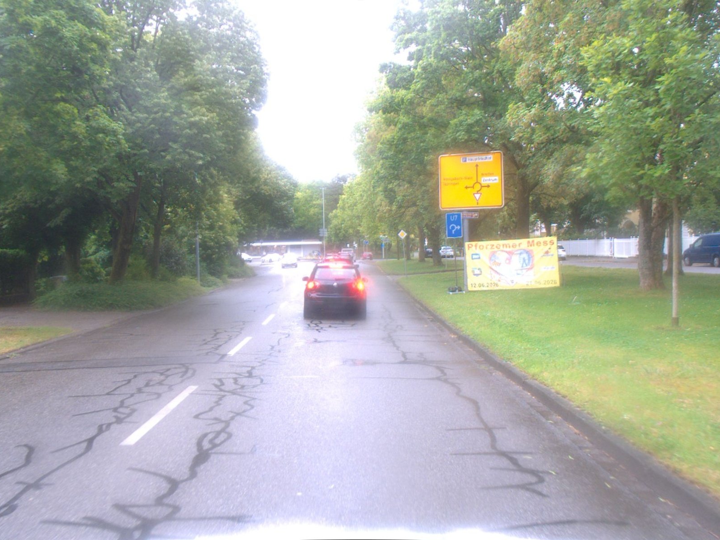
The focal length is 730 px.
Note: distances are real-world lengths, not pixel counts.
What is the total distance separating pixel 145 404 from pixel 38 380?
10.5ft

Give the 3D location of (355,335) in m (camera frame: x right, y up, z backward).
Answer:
(-0.09, -1.35, -15.83)

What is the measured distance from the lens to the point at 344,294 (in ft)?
63.5

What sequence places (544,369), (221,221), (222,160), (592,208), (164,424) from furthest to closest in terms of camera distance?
1. (592,208)
2. (221,221)
3. (222,160)
4. (544,369)
5. (164,424)

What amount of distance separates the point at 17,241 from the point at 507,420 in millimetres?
24949

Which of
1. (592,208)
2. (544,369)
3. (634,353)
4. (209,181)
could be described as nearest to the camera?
(544,369)

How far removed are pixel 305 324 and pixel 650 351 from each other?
32.9ft

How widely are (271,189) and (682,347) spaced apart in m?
52.5

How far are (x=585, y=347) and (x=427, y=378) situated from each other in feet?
9.60

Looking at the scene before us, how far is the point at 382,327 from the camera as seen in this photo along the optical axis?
17.8 metres

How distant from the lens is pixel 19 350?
13.9 m

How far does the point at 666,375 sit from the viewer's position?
8559 mm

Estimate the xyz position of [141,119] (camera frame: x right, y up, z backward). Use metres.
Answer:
(-5.96, 3.93, -19.84)

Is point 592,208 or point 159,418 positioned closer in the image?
point 159,418

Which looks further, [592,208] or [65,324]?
[592,208]

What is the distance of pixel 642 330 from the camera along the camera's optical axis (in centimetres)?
1268

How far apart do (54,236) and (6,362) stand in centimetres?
1785

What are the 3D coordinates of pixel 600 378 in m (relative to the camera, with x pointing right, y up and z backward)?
(2.82, -1.21, -8.55)

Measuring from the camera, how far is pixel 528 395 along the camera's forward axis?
28.8ft

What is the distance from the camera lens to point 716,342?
10.8 metres

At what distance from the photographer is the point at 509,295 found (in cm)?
2326

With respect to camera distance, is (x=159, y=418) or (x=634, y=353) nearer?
(x=159, y=418)

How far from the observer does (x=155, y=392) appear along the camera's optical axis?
877 cm
